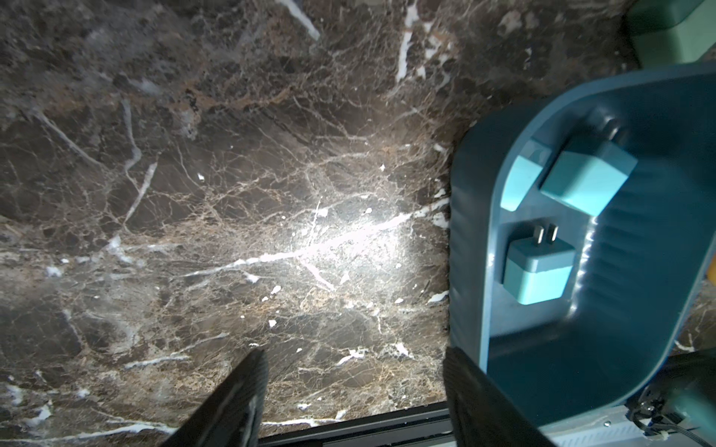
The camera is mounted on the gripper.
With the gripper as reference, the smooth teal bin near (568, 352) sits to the right.
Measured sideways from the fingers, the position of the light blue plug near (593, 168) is 16.4 cm right.
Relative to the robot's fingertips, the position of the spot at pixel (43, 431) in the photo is lower.
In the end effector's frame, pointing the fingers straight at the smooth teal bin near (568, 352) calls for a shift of 20.9 cm right and 13.2 cm down.
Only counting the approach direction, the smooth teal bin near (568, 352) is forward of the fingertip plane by 9.9 cm.
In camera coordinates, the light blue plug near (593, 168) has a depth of 17.1 cm.
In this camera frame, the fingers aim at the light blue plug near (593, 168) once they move up.
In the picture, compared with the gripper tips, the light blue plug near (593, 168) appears higher.
